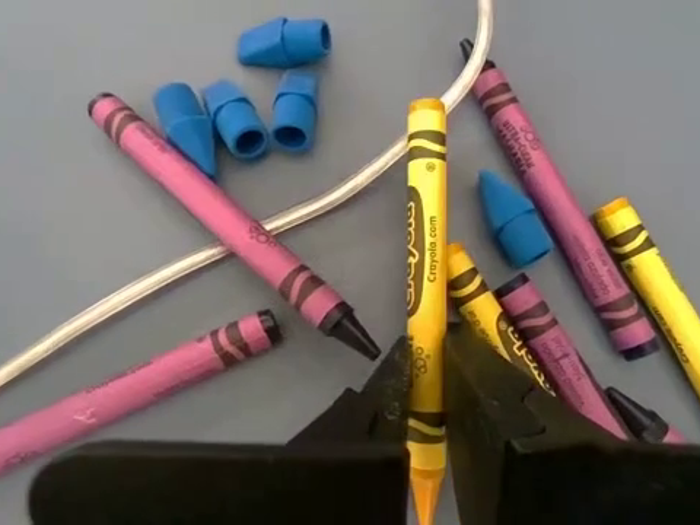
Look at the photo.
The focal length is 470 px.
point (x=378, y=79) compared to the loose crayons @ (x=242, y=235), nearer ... the loose crayons @ (x=242, y=235)
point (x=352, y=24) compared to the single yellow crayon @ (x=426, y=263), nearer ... the single yellow crayon @ (x=426, y=263)
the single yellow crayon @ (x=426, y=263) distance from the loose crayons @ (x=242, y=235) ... 3.9 centimeters
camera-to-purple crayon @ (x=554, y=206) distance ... 11.2 centimeters
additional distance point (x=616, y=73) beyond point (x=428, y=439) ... 3.9 centimeters
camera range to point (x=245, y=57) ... 12.3 centimeters
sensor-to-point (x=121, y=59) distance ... 12.4 centimeters
